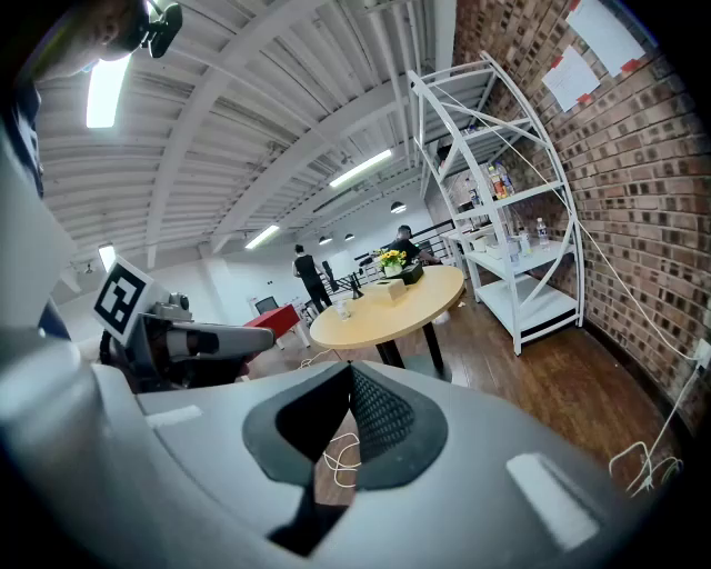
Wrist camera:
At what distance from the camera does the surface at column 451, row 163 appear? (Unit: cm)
92.2
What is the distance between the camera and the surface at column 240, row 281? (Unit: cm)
413.0
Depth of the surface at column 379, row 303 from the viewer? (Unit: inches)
35.3
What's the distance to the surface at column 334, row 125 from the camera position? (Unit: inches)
65.0
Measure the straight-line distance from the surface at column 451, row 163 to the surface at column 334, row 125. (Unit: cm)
163.0
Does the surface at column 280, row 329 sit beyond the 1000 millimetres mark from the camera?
Yes
